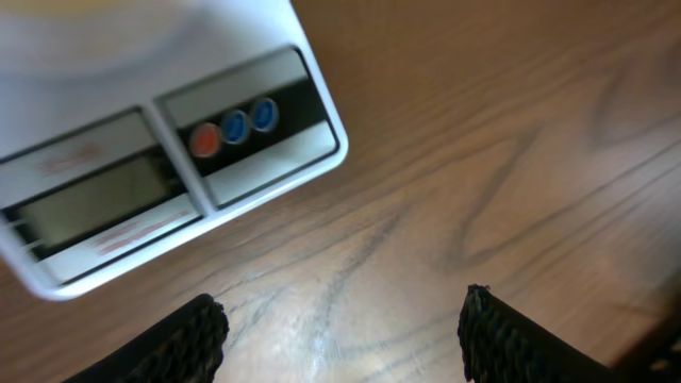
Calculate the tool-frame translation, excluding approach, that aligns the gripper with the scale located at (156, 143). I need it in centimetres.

You'd move 8.0 centimetres to the left and 2.6 centimetres up.

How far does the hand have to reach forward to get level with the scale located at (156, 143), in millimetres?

Still 72 millimetres.

